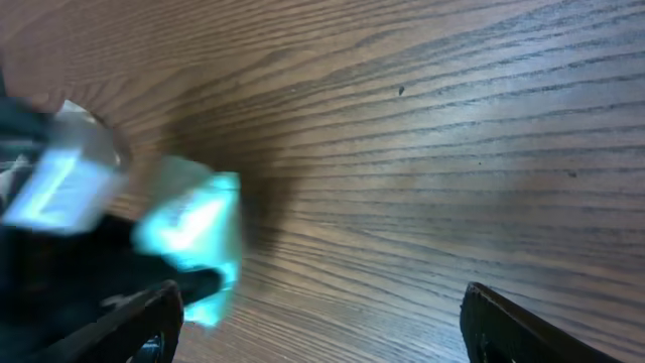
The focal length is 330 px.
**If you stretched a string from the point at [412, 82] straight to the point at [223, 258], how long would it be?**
6.0 in.

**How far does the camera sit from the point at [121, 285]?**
6.7 in.

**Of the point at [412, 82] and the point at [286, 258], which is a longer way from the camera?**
The point at [286, 258].

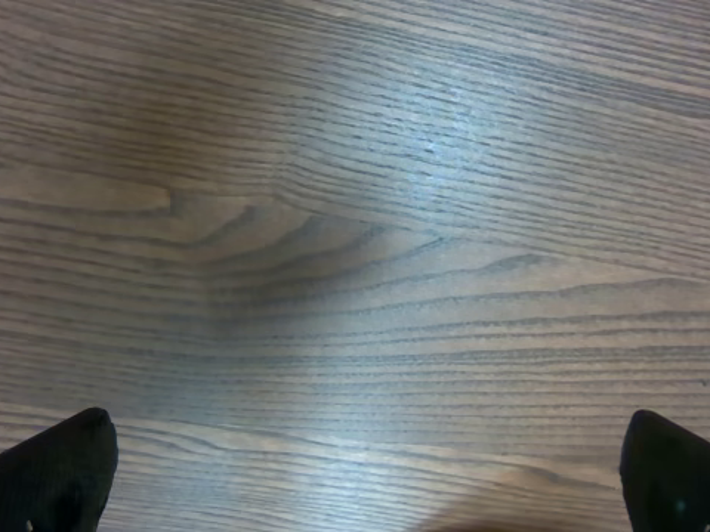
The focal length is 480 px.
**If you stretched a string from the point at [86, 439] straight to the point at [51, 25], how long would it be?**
7.9 in.

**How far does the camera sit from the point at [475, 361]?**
10.4 in.

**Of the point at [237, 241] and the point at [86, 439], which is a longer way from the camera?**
The point at [237, 241].

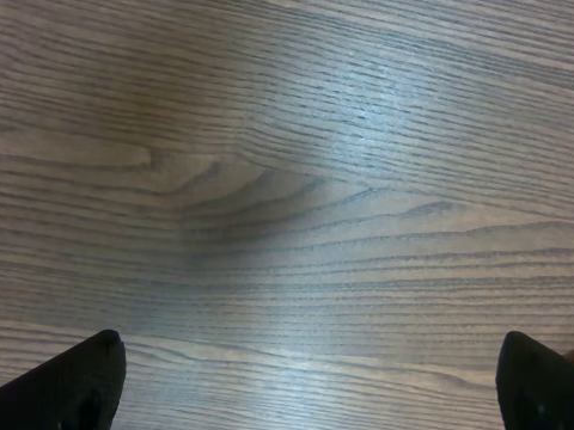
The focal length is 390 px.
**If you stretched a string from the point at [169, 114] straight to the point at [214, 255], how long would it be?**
3.5 in.

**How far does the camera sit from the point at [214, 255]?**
9.7 in.

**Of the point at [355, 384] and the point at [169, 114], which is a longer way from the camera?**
The point at [355, 384].

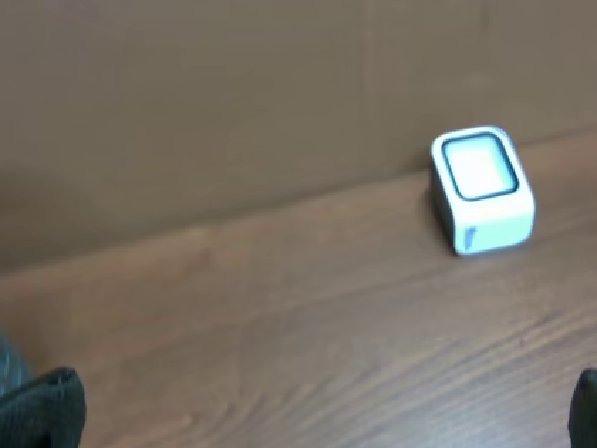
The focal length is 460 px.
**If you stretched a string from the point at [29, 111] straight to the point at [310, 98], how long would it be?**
11.5 in.

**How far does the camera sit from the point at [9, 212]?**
21.8 in.

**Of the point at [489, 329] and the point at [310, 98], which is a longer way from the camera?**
The point at [310, 98].

